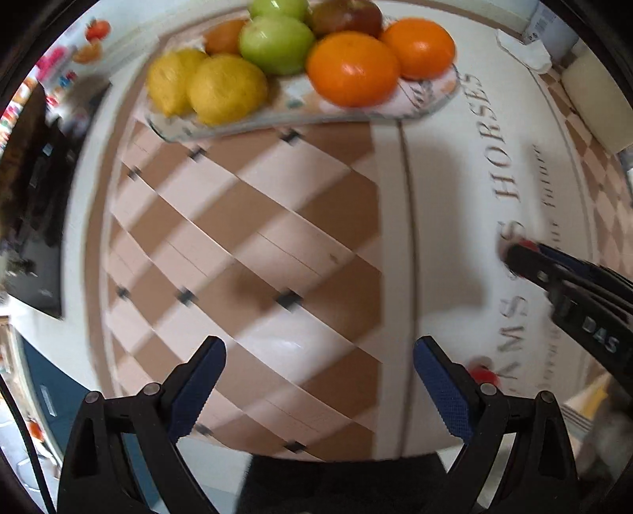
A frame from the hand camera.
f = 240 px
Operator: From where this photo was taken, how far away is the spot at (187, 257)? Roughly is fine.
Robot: 17 cm
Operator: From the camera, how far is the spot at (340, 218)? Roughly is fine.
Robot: 16 cm
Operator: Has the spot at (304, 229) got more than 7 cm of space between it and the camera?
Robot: yes
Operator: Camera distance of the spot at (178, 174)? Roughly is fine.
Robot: 17 cm
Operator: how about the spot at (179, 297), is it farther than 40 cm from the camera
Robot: no
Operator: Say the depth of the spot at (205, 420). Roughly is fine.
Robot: 16 cm
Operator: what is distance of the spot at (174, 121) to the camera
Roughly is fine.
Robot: 16 cm
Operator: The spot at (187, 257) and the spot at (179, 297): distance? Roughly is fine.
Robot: 3 cm
